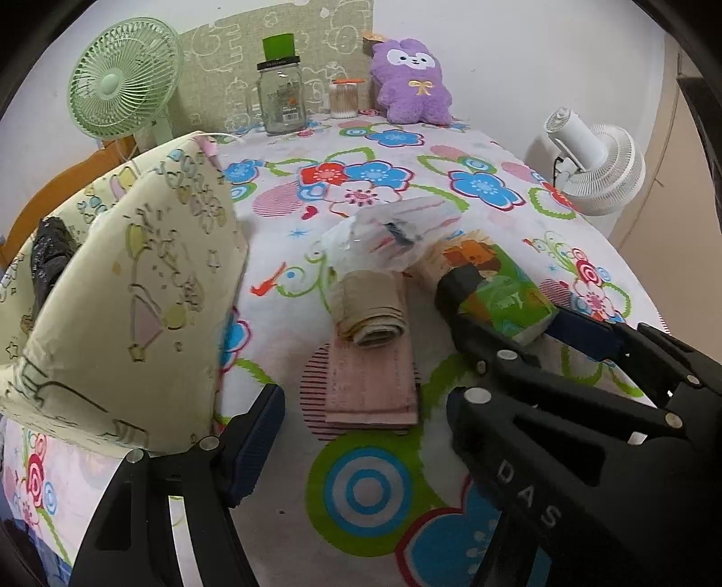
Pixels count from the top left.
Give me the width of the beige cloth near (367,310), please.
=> Probably around 1.3 in.
